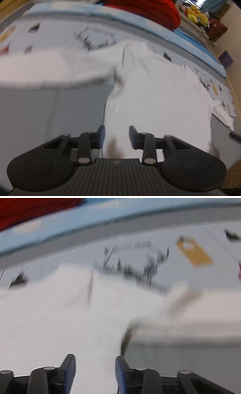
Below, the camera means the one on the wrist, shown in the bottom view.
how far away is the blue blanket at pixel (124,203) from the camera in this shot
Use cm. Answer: About 67.2 centimeters.
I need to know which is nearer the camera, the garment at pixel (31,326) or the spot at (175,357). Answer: The spot at (175,357).
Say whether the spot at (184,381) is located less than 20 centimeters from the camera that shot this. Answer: Yep.
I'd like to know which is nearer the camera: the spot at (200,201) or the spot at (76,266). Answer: The spot at (76,266).
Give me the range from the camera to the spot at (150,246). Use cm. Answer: About 50.5 centimeters.
